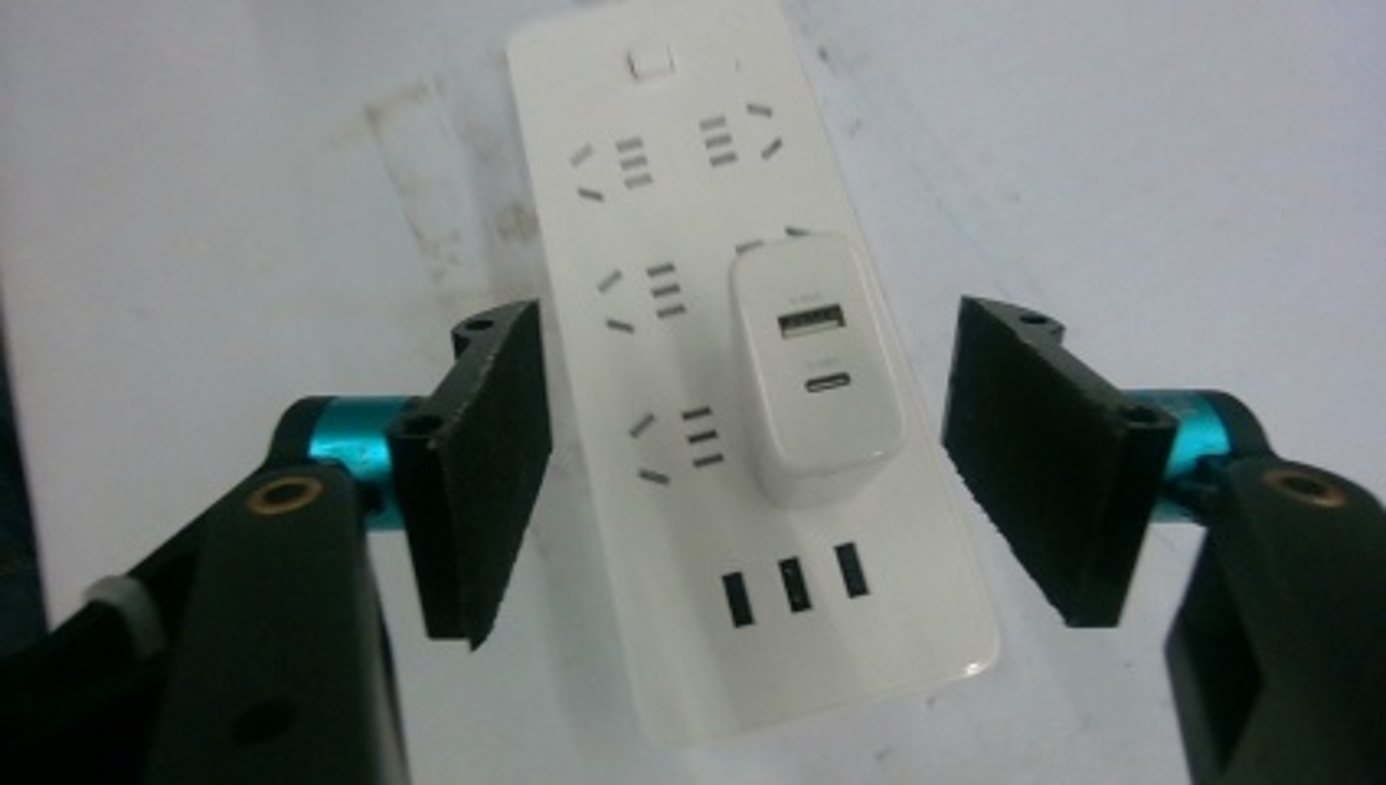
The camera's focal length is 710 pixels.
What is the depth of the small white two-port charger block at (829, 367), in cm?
13.0
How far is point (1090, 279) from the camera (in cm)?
21.2
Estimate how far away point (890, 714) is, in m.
0.182
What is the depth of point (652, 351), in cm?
18.2
